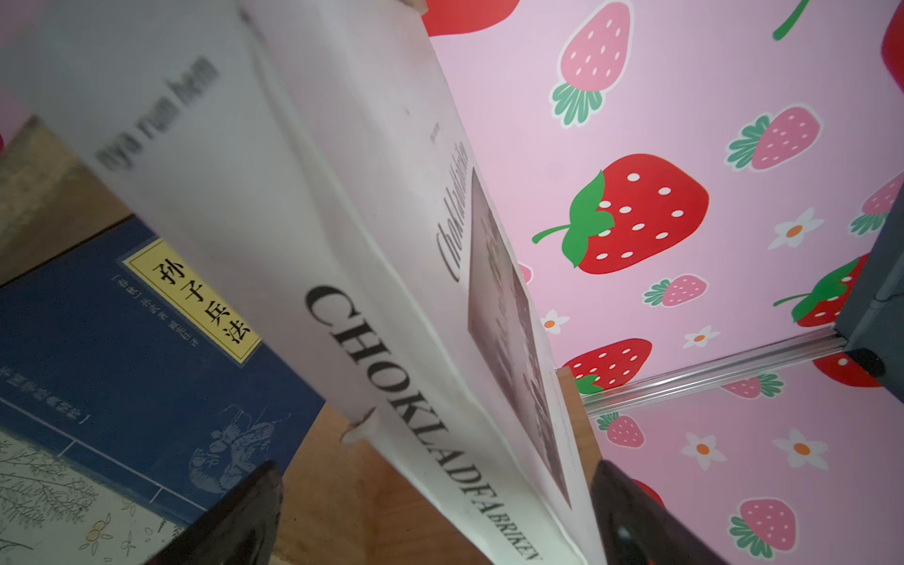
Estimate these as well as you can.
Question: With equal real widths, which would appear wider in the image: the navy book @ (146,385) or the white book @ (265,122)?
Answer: The white book.

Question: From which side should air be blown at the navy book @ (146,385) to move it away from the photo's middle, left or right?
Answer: Right.

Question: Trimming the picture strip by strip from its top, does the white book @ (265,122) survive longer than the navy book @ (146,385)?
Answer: No.

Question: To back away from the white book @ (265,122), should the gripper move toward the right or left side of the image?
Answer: Right.

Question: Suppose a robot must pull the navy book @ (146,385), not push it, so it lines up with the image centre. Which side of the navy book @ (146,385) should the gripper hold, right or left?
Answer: Right.

